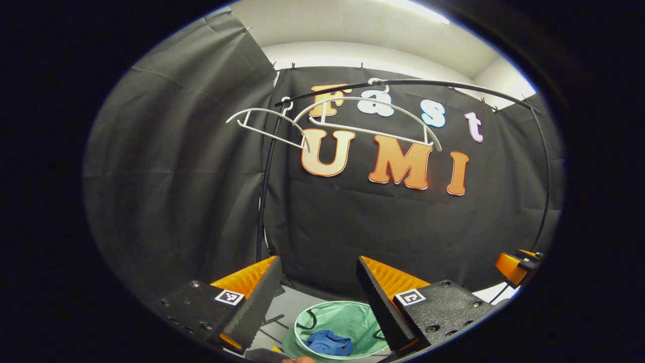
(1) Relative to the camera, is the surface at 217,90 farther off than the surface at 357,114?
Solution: nope
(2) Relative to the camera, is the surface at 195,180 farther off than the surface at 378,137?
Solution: nope
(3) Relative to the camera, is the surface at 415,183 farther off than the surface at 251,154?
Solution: nope
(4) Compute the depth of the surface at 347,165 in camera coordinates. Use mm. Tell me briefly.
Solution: The distance between the lens and the surface at 347,165 is 905 millimetres.
